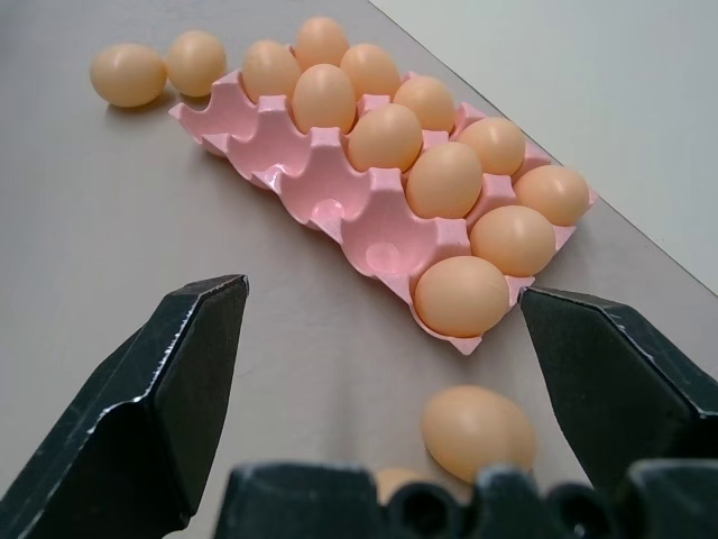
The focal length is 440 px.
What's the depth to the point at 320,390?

~20.4 centimetres

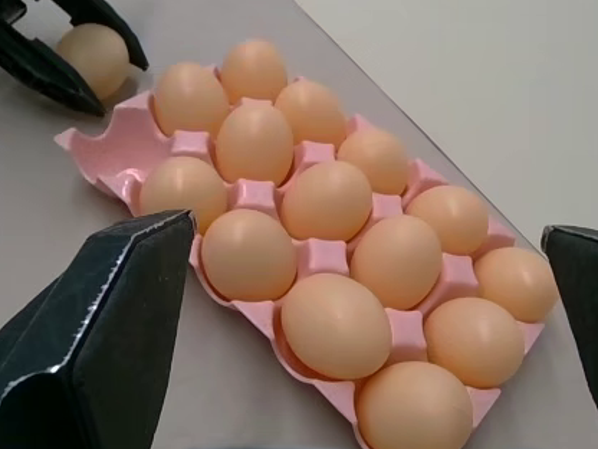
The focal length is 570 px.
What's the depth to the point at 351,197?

~26.1 centimetres

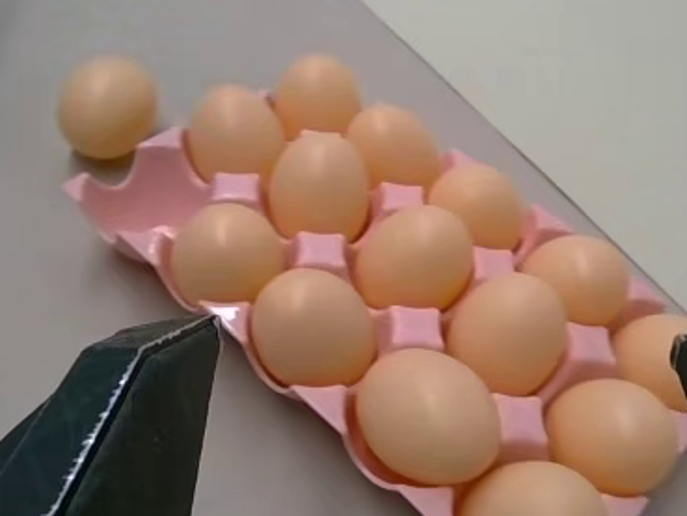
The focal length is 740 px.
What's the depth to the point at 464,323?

~24.6 centimetres

